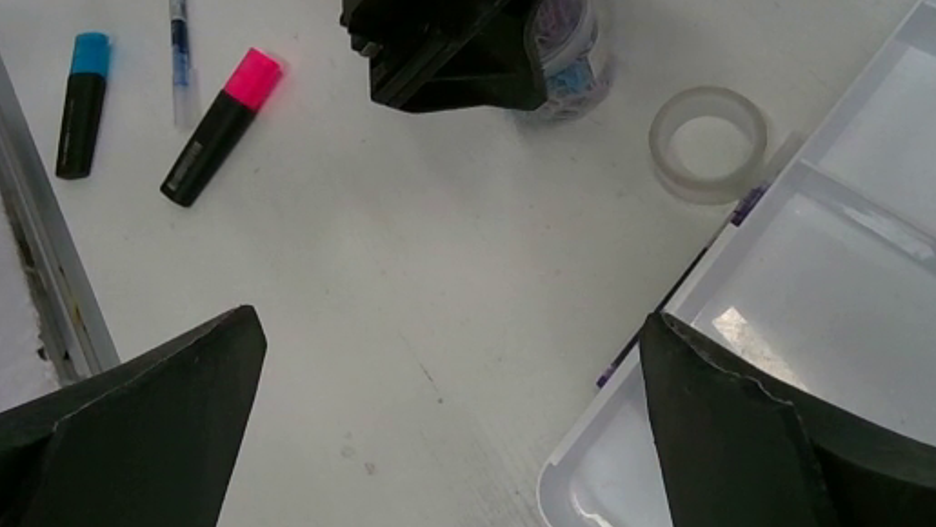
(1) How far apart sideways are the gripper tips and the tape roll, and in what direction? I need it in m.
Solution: right: 0.110
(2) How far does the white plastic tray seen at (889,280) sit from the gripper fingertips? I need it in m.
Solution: 0.217
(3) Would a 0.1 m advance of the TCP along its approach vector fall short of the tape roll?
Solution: Yep.
